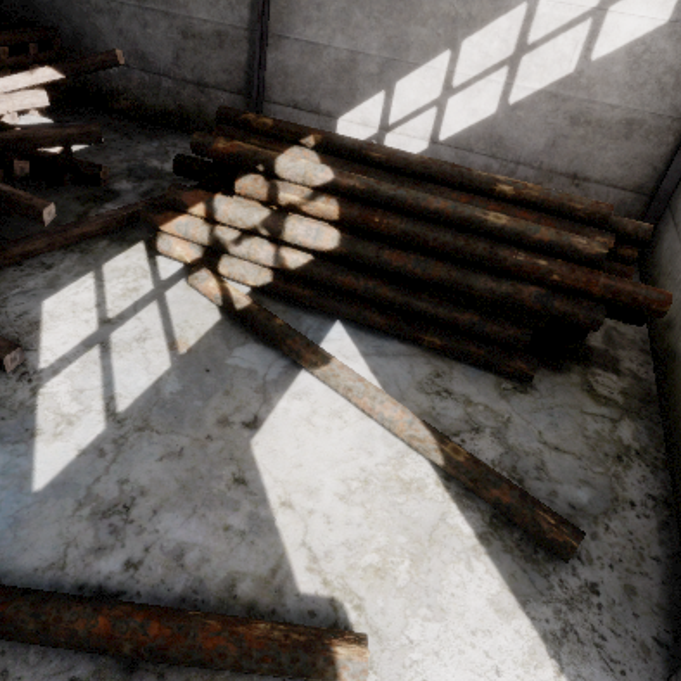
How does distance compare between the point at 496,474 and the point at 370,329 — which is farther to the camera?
the point at 370,329

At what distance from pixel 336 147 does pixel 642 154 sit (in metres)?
5.63

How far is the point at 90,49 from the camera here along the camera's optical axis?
476 inches

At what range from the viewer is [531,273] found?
668cm

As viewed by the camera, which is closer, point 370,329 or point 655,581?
point 655,581

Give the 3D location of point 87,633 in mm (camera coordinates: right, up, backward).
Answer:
(-1722, -1958, -3824)

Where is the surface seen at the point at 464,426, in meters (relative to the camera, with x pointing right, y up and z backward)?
(1.35, -0.92, -6.35)

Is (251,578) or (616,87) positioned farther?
(616,87)

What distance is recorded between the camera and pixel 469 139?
10.3 m

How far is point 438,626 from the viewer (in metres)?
4.58

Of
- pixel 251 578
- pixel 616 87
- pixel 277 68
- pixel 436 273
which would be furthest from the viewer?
pixel 277 68

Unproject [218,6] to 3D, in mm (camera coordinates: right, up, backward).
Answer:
(-2486, 6788, -10549)

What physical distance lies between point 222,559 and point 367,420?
2.16 meters

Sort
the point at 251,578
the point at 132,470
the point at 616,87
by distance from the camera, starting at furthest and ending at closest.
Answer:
the point at 616,87, the point at 132,470, the point at 251,578

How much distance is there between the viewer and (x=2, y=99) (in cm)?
859

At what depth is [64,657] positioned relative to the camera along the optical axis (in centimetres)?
395

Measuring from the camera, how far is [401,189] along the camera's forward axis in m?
6.93

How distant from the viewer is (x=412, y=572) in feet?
16.0

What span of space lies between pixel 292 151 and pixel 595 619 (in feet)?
20.3

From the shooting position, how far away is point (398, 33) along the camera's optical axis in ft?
31.9

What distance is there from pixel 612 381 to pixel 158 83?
36.0 ft

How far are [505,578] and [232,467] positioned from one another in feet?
8.56

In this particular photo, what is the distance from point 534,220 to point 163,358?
4.82 metres
